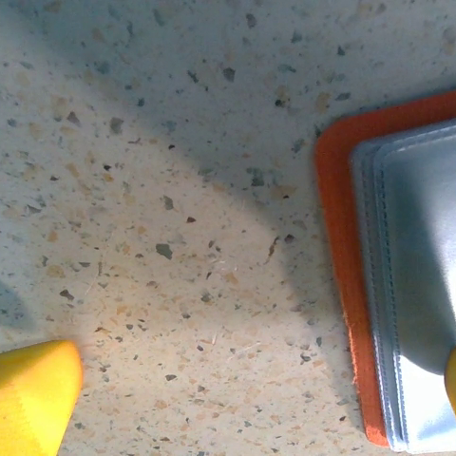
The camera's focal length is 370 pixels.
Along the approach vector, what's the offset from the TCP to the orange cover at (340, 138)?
6 millimeters

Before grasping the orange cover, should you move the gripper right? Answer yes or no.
yes

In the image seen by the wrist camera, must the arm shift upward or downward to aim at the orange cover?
up

